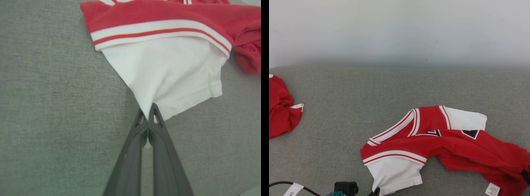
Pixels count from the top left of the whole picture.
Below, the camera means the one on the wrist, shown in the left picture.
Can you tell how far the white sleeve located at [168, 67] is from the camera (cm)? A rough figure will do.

12 cm

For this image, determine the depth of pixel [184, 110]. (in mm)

137 mm

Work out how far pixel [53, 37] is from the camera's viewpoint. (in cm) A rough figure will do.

13 cm

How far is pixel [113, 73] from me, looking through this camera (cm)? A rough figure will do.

13 cm

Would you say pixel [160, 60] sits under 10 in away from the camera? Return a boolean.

true

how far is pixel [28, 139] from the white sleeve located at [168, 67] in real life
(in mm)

124 mm

